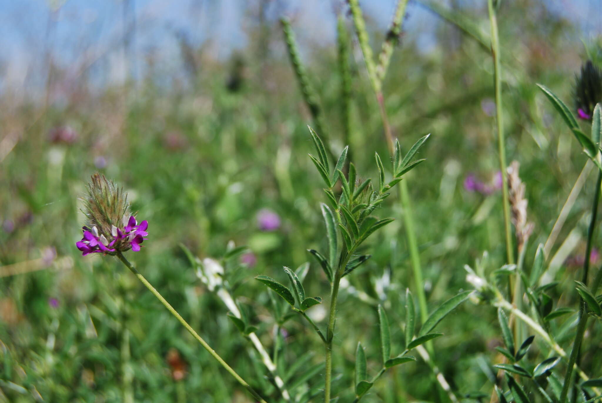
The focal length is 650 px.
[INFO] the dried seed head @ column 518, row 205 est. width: 0.6 cm
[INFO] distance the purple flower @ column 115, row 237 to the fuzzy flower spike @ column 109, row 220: 0.5 cm
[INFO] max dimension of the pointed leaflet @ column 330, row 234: 2.2 cm
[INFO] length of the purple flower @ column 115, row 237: 2.1 cm
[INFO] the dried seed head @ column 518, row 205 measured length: 3.1 cm
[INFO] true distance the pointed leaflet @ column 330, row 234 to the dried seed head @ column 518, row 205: 7.3 cm
